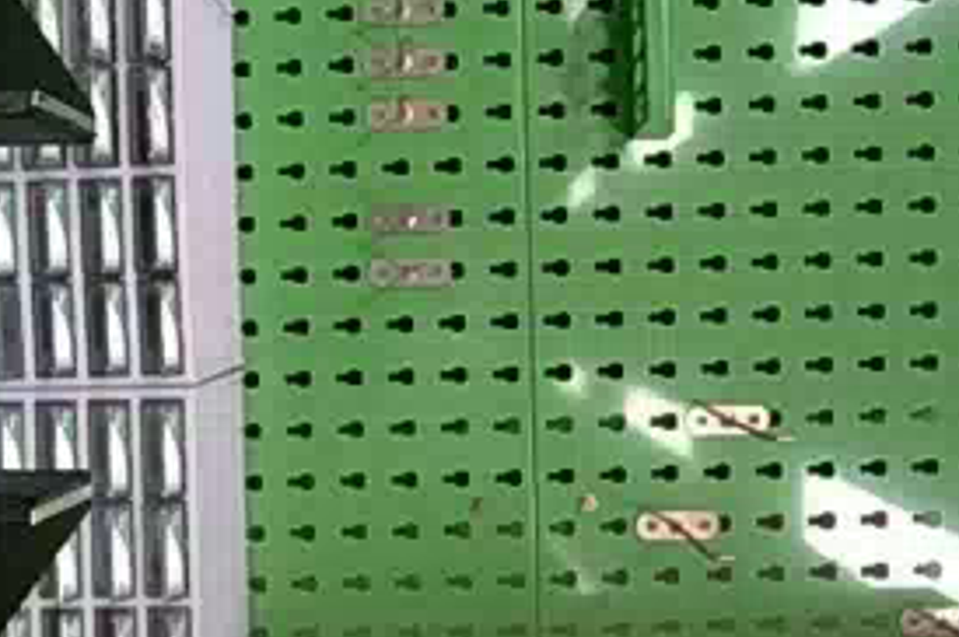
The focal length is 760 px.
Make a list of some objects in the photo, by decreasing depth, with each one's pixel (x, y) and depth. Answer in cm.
- small metal bracket: [383, 271]; 72.7 cm
- small metal bracket: [386, 218]; 72.6 cm
- small metal bracket: [397, 113]; 72.3 cm
- small metal bracket: [404, 61]; 72.2 cm
- small metal bracket: [652, 526]; 72.1 cm
- small metal bracket: [705, 421]; 72.0 cm

